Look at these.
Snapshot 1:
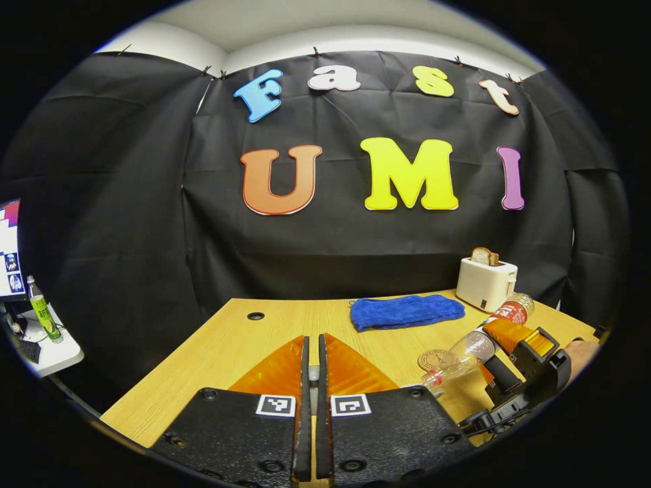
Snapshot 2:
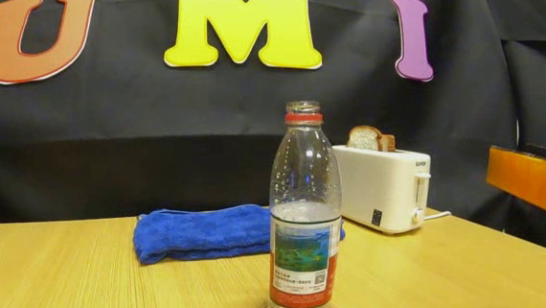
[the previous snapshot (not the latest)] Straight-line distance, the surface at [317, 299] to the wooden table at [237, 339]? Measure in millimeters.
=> Roughly 353mm.
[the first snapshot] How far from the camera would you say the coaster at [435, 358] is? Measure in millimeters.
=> It's roughly 358mm from the lens.
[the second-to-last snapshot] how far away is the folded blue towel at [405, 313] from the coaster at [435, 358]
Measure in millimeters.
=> About 191mm.
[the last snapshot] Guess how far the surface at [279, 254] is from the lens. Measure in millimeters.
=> Around 232mm.
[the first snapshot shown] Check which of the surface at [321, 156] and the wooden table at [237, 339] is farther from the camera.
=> Farther: the surface at [321, 156]
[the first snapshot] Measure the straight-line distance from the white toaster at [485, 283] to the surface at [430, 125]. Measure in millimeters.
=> Estimated: 658mm.
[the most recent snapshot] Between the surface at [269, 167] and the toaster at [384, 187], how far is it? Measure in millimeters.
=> My estimate is 252mm.
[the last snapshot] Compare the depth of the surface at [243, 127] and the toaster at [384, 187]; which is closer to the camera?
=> That's the toaster at [384, 187].
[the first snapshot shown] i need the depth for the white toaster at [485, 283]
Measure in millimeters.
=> About 507mm from the camera.
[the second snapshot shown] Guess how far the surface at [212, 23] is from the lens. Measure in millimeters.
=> Depth: 591mm.
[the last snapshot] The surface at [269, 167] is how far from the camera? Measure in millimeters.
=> It's roughly 650mm from the lens.
